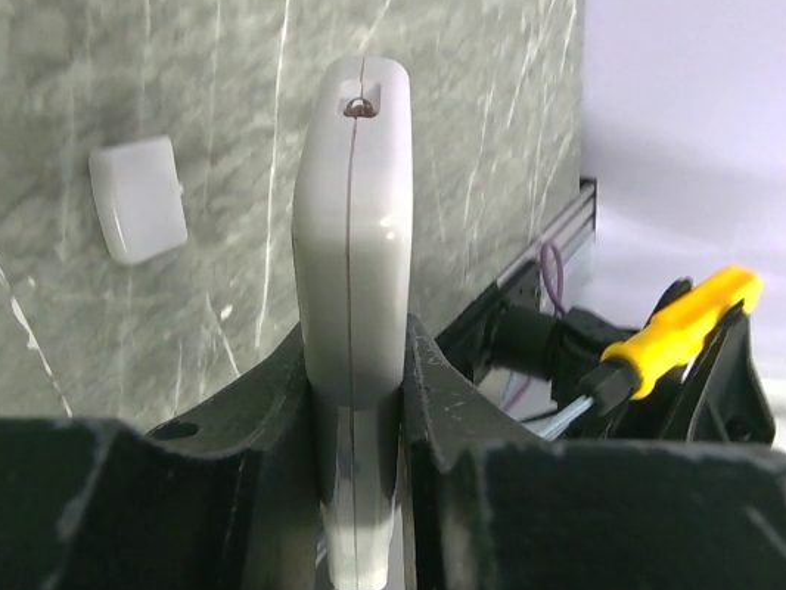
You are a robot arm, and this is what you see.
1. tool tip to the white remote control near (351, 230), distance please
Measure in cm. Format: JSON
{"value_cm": 7.4}
